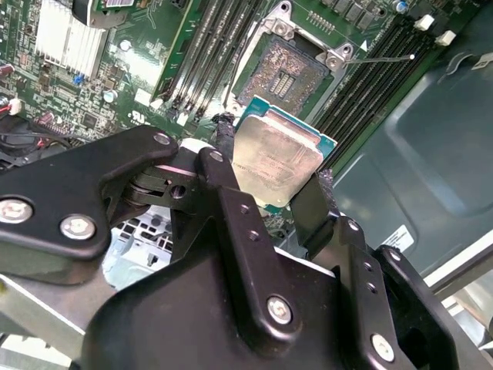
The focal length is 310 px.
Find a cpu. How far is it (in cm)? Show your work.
Position in the image: (278, 158)
Edges: (235, 135), (308, 179)
Apparent size = √((308 - 235)² + (179 - 135)²) = 85 px
Physical size ≈ 4.2 cm
Depth = focal length × physical size / apparent size = 310 × 4.2 / 85 = 15.3 cm
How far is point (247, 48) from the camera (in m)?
0.23
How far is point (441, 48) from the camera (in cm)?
22.3
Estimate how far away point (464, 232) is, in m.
0.15
